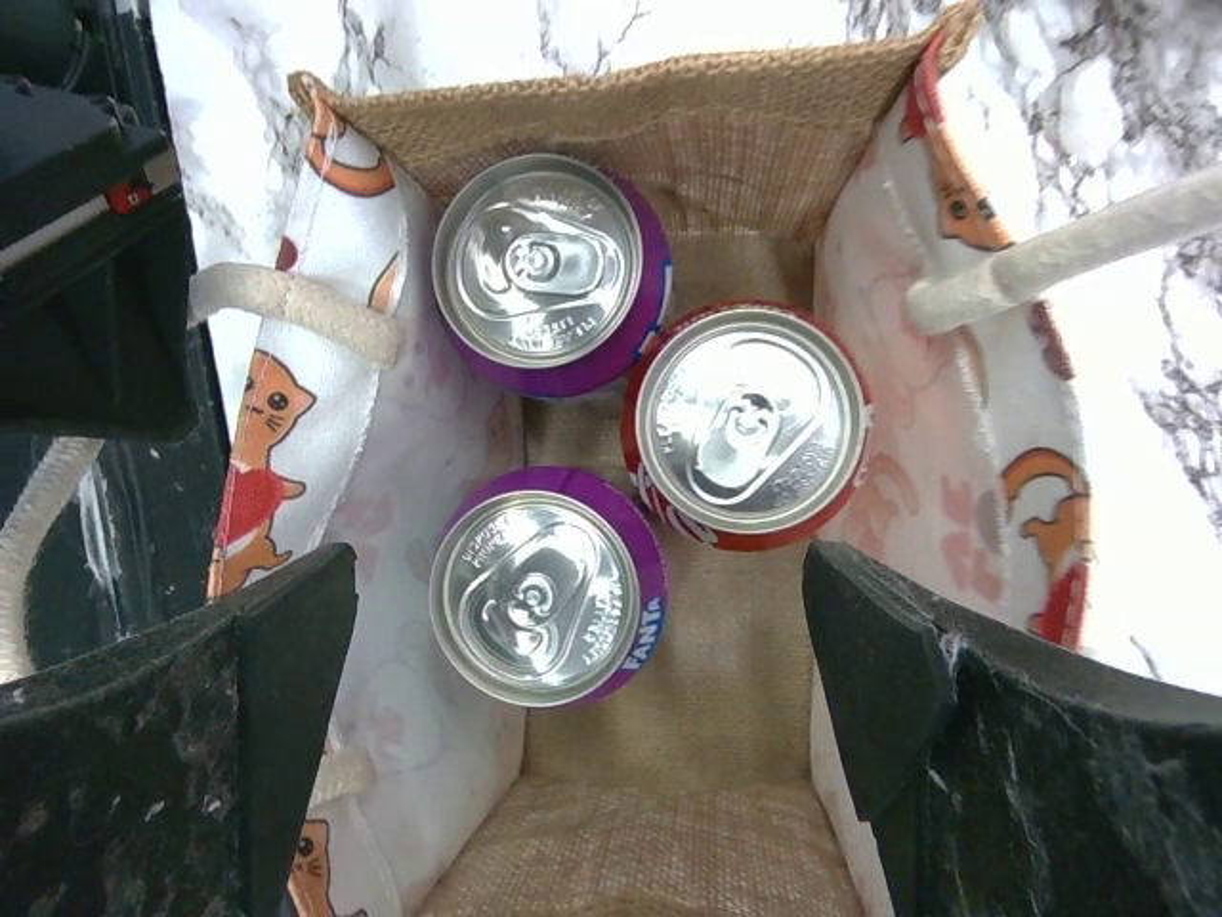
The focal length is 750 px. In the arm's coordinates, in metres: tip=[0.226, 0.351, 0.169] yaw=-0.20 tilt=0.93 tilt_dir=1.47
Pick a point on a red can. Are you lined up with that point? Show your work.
Red can: pixel (749, 415)
Spot straight below the gripper: (602, 543)
Error right in the image ≈ 0.036 m
Error up in the image ≈ 0.030 m
Image right, in the arm's axes = (cos(yaw), sin(yaw)) = (cos(-0.20), sin(-0.20)) = (0.980, -0.199)
Image up, in the arm's axes = (-sin(yaw), cos(yaw)) = (0.199, 0.980)
Move = error right × image right + error up × image up = 0.036 × (0.980, -0.199) + 0.030 × (0.199, 0.980) = (0.041, 0.022) m
Target = tip + move = (0.226, 0.351) + (0.041, 0.022) = (0.267, 0.373) m
Distance to move = √(0.041² + 0.022²) = 0.047 m
Lined up (within 0.02 m)? 0.047 ≥ 0.02, so no
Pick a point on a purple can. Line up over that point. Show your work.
Purple can: pixel (548, 568)
Spot straight below the gripper: (602, 543)
Error right in the image ≈ -0.013 m
Error up in the image ≈ -0.007 m
Image right, in the arm's axes = (cos(yaw), sin(yaw)) = (cos(-0.20), sin(-0.20)) = (0.980, -0.199)
Image up, in the arm's axes = (-sin(yaw), cos(yaw)) = (0.199, 0.980)
Move = error right × image right + error up × image up = -0.013 × (0.980, -0.199) + (-0.007) × (0.199, 0.980) = (-0.014, -0.004) m
Target = tip + move = (0.226, 0.351) + (-0.014, -0.004) = (0.212, 0.347) m
Distance to move = √((-0.014)² + (-0.004)²) = 0.015 m
Already lined up (within 0.02 m)? 0.015 < 0.02, so yes
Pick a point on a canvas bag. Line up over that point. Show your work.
Canvas bag: pixel (812, 172)
Spot straight below the gripper: (602, 543)
Error right in the image ≈ 0.054 m
Error up in the image ≈ 0.096 m
Image right, in the arm's axes = (cos(yaw), sin(yaw)) = (cos(-0.20), sin(-0.20)) = (0.980, -0.199)
Image up, in the arm's axes = (-sin(yaw), cos(yaw)) = (0.199, 0.980)
Move = error right × image right + error up × image up = 0.054 × (0.980, -0.199) + 0.096 × (0.199, 0.980) = (0.072, 0.083) m
Target = tip + move = (0.226, 0.351) + (0.072, 0.083) = (0.298, 0.434) m
Distance to move = √(0.072² + 0.083²) = 0.110 m
Already lined up (within 0.02 m)? 0.110 ≥ 0.02, so no
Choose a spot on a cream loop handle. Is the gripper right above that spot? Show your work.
Cream loop handle: pixel (1180, 209)
Spot straight below the gripper: (602, 543)
Error right in the image ≈ 0.096 m
Error up in the image ≈ 0.054 m
Image right, in the arm's axes = (cos(yaw), sin(yaw)) = (cos(-0.20), sin(-0.20)) = (0.980, -0.199)
Image up, in the arm's axes = (-sin(yaw), cos(yaw)) = (0.199, 0.980)
Move = error right × image right + error up × image up = 0.096 × (0.980, -0.199) + 0.054 × (0.199, 0.980) = (0.105, 0.034) m
Target = tip + move = (0.226, 0.351) + (0.105, 0.034) = (0.331, 0.385) m
Distance to move = √(0.105² + 0.034²) = 0.110 m
Lined up (within 0.02 m)? 0.110 ≥ 0.02, so no
